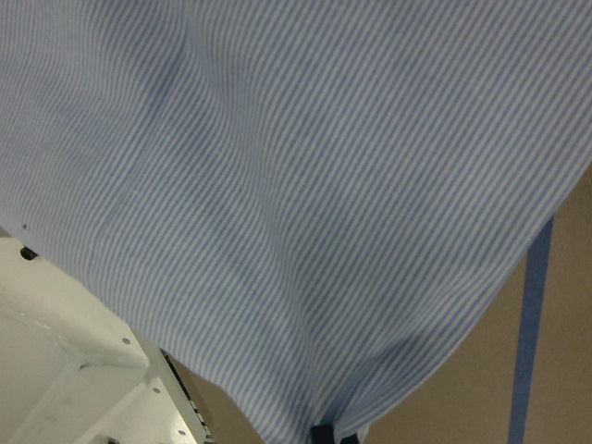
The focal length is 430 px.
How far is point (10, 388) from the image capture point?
31.9 centimetres

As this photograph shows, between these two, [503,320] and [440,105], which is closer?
[440,105]

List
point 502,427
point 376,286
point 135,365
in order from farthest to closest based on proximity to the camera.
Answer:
point 135,365 → point 502,427 → point 376,286

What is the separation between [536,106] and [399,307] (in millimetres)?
88

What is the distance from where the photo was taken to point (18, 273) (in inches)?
12.17

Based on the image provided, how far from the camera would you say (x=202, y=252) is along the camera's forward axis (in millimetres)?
178

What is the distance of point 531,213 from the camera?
0.151 metres

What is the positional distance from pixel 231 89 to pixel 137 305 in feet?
0.319

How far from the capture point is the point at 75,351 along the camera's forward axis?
0.352 metres

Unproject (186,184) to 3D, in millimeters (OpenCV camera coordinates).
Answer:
(-47, -15, 183)

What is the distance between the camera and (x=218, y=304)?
6.82 inches

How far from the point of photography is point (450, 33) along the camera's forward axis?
0.526 ft

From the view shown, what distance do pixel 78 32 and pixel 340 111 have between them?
0.121m

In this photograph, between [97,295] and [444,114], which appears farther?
[97,295]

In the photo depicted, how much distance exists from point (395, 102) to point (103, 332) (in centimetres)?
28.1

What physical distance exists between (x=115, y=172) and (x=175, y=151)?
0.028 meters

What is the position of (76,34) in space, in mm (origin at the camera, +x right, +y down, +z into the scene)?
(-96, -81, 186)

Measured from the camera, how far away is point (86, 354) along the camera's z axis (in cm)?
35.1

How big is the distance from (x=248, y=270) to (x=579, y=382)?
22.8 centimetres

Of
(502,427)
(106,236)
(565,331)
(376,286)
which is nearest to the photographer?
(376,286)

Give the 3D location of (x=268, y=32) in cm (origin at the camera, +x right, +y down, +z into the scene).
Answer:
(-1.1, -7.2, 16.3)

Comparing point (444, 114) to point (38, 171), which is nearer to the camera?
point (444, 114)

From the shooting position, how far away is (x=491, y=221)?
0.499ft
